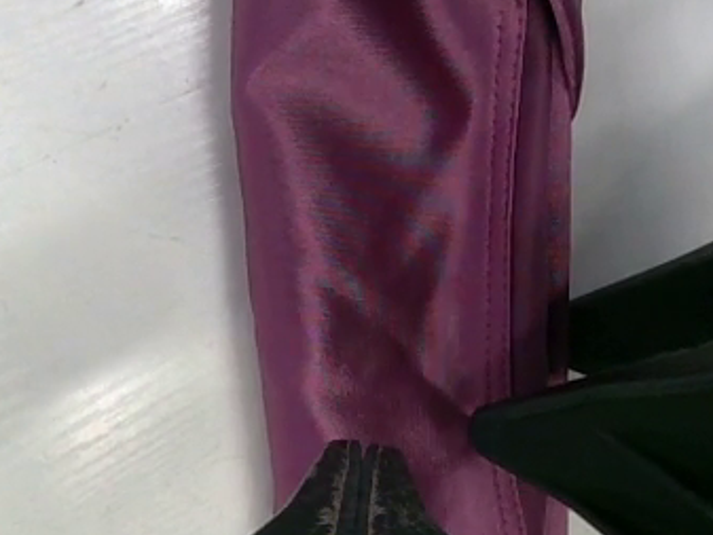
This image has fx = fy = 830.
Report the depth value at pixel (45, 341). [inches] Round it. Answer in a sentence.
The camera is separated from pixel (45, 341) by 8in.
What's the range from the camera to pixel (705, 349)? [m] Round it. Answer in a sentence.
Pixel (705, 349) has a depth from the camera of 0.16m.
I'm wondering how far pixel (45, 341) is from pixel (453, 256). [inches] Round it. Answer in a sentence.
The segment joining pixel (453, 256) and pixel (45, 341) has a length of 4in.
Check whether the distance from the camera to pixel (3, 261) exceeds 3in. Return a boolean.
True
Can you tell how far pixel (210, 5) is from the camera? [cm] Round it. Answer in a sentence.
In this image, the depth of pixel (210, 5) is roughly 19cm.
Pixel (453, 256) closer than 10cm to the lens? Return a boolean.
False
